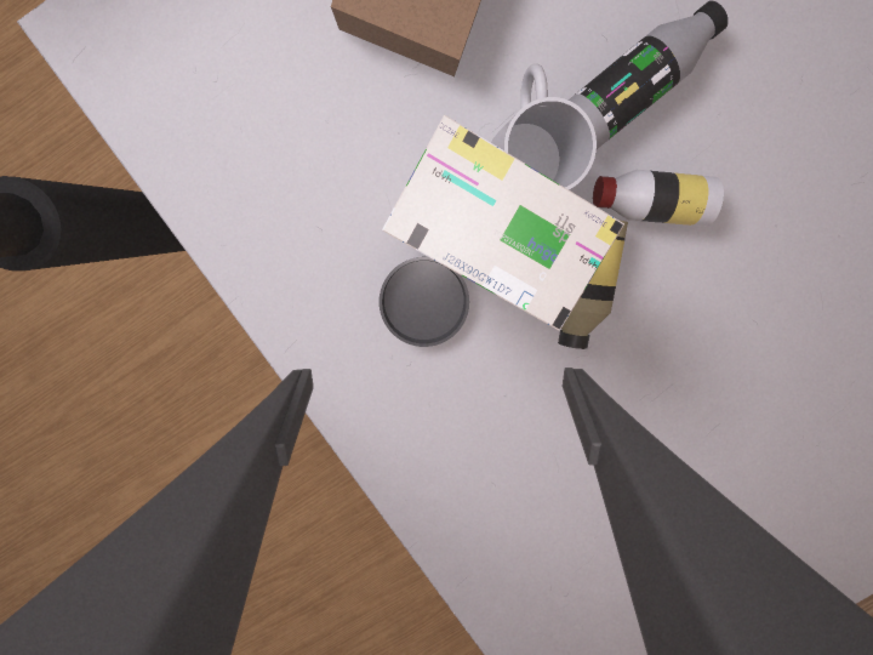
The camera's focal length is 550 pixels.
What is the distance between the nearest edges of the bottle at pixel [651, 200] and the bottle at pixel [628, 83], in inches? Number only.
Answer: 1.0
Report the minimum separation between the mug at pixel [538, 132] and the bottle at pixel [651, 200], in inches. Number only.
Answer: 1.4
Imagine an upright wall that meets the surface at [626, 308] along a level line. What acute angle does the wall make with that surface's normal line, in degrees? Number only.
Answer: 0
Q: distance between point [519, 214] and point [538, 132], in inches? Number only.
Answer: 10.1
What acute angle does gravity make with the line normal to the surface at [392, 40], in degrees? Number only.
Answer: 90
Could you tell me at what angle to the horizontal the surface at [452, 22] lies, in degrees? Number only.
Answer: 0
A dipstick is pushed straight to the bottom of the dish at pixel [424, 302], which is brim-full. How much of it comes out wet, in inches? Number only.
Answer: 0.6
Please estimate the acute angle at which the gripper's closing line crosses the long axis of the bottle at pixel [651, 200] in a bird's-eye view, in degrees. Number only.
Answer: 5
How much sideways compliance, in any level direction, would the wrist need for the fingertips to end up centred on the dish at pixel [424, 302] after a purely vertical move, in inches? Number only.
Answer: 1.5
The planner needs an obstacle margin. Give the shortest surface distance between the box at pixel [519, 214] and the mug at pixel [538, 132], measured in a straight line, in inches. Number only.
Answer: 0.4
